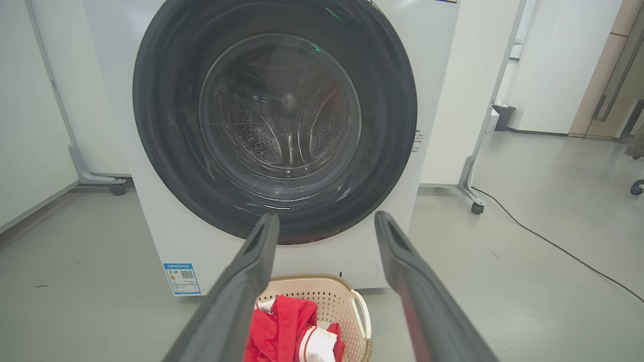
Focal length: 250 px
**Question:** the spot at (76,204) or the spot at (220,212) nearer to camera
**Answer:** spot at (220,212)

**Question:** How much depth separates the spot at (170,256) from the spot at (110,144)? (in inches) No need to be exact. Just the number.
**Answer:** 16

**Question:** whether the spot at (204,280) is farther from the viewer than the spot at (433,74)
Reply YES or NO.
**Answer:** YES

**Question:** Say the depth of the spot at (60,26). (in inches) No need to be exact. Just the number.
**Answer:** 30

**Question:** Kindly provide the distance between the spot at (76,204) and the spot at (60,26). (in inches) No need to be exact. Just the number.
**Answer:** 24

